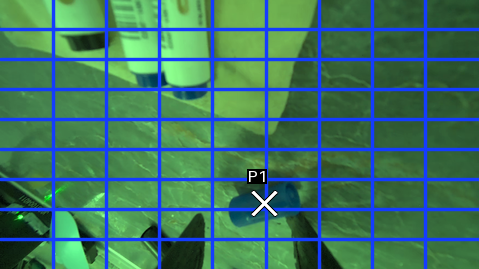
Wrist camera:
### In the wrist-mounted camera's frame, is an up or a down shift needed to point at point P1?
Shift up.

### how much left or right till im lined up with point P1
Approximately 0.008 m right.

